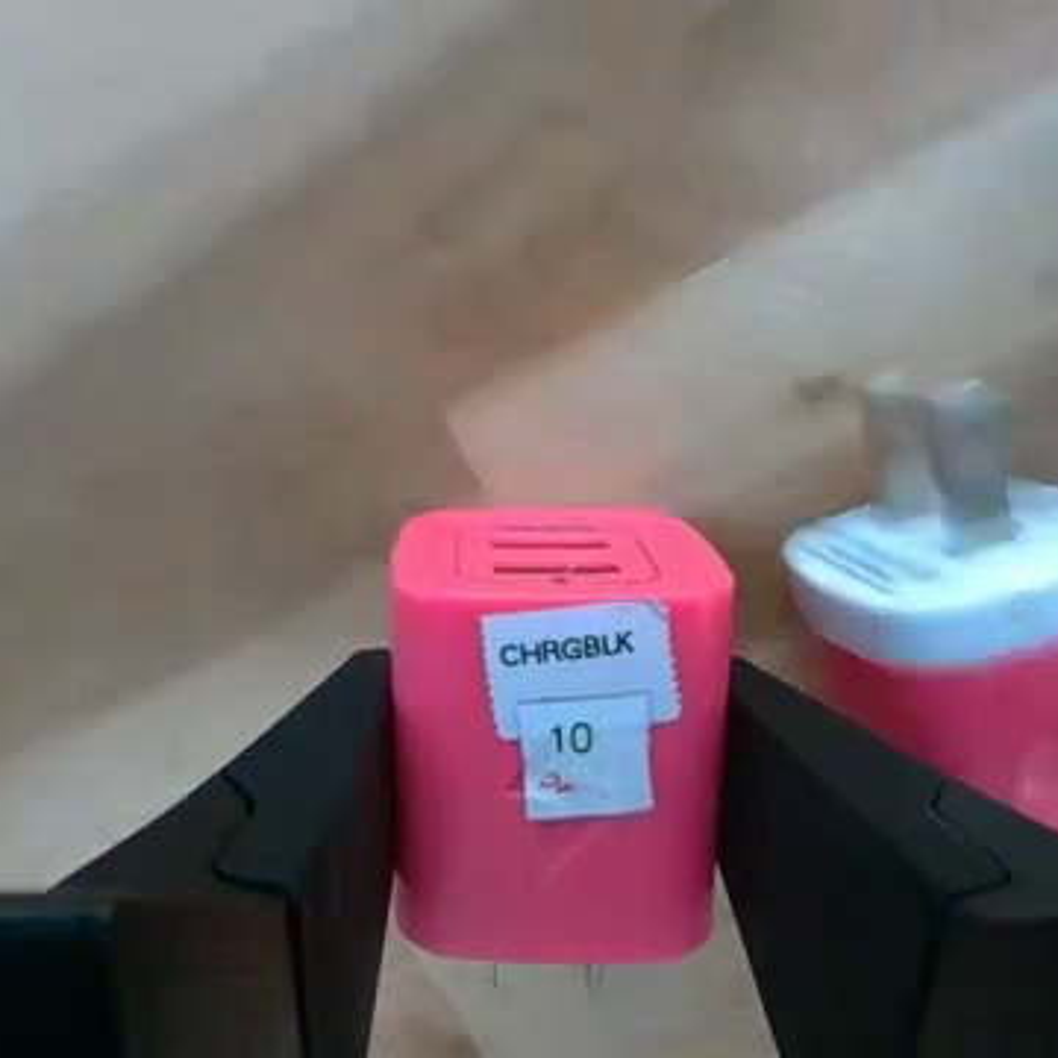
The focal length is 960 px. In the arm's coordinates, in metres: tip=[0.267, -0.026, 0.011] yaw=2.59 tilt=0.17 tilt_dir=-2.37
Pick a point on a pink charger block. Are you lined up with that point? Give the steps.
Pink charger block: pixel (562, 771)
Where the gripper would land: (540, 702)
Error right in the image ≈ -0.001 m
Error up in the image ≈ 0.001 m
Image right, in the arm's axes = (cos(yaw), sin(yaw)) = (cos(2.59), sin(2.59)) = (-0.852, 0.524)
Image up, in the arm's axes = (-sin(yaw), cos(yaw)) = (-0.524, -0.852)
Move = error right × image right + error up × image up = -0.001 × (-0.852, 0.524) + 0.001 × (-0.524, -0.852) = (0.000, -0.001) m
New position = tip + move = (0.267, -0.026) + (0.000, -0.001) = (0.267, -0.027) m
Distance to move = √(0.000² + (-0.001)²) = 0.001 m
Lined up (within 0.02 m)? 0.001 < 0.02, so yes
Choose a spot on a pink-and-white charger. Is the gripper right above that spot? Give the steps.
Pink-and-white charger: pixel (977, 662)
Where the gripper would land: (540, 702)
Error right in the image ≈ 0.041 m
Error up in the image ≈ 0.009 m
Image right, in the arm's axes = (cos(yaw), sin(yaw)) = (cos(2.59), sin(2.59)) = (-0.852, 0.524)
Image up, in the arm's axes = (-sin(yaw), cos(yaw)) = (-0.524, -0.852)
Move = error right × image right + error up × image up = 0.041 × (-0.852, 0.524) + 0.009 × (-0.524, -0.852) = (-0.040, 0.014) m
New position = tip + move = (0.267, -0.026) + (-0.040, 0.014) = (0.227, -0.012) m
Distance to move = √((-0.040)² + 0.014²) = 0.042 m
Lined up (within 0.02 m)? 0.042 ≥ 0.02, so no
